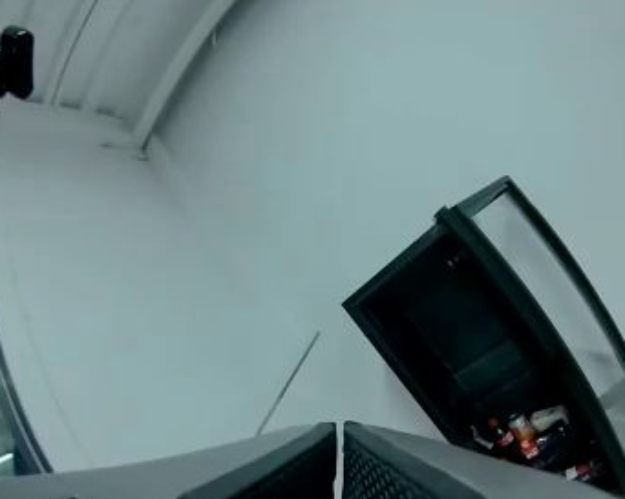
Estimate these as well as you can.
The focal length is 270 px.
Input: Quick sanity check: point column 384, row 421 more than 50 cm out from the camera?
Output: Yep
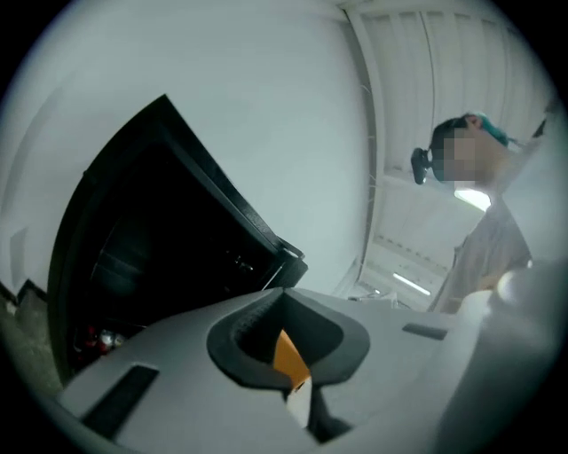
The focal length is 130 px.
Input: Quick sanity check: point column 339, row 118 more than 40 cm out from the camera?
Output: Yep
